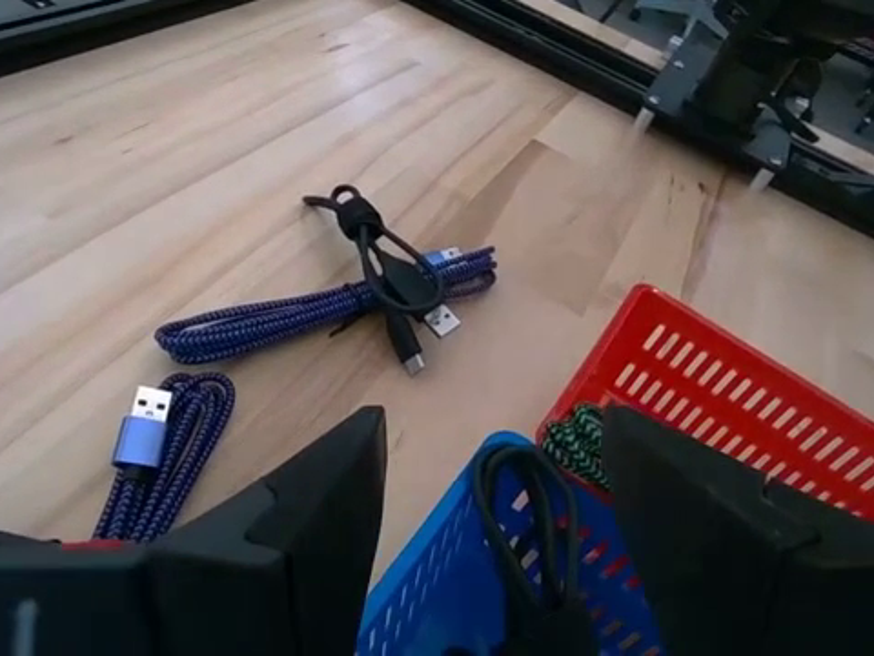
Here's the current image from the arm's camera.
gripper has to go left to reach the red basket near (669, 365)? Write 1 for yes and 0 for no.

0

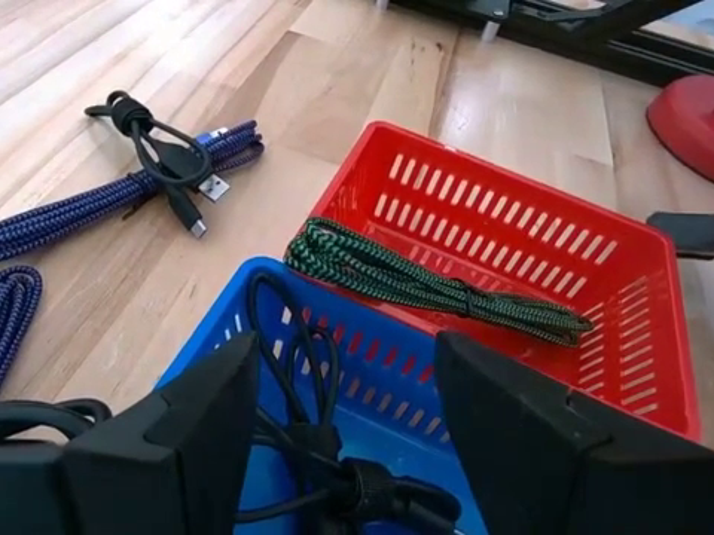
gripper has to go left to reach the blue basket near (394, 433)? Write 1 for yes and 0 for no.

0

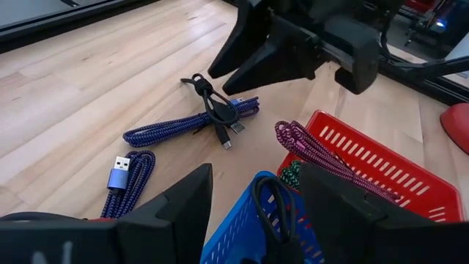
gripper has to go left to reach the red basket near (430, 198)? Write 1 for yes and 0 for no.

0

